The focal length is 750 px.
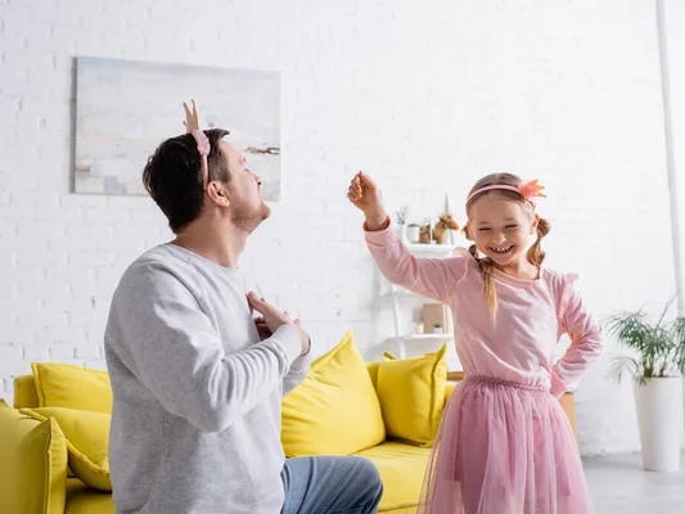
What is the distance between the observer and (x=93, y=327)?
4.06 metres

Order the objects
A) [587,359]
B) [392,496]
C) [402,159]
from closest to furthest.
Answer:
[587,359], [392,496], [402,159]

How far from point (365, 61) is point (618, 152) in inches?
77.8

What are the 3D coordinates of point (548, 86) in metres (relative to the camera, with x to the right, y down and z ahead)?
(1.43, -1.18, 5.20)

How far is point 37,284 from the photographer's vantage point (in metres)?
4.00

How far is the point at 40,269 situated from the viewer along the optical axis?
4009mm

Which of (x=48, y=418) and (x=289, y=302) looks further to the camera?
(x=289, y=302)

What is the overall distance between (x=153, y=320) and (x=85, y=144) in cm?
317

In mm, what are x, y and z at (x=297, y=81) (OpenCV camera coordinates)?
(-278, -1082, 4599)

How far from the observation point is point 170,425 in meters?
1.32

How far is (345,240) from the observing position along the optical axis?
459 centimetres

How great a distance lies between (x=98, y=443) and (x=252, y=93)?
9.02 feet

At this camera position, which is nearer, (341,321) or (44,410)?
(44,410)

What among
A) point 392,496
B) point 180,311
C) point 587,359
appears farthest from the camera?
point 392,496

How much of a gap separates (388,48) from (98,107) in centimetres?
186

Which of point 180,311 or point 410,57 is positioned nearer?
point 180,311

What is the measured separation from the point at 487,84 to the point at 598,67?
92 centimetres

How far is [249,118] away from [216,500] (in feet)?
11.2

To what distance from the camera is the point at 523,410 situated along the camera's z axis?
6.14 feet

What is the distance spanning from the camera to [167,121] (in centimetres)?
430

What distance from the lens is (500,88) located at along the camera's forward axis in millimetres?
5071

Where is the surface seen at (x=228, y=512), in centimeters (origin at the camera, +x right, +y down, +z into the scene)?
(-20, 45, 132)

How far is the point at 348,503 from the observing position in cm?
169
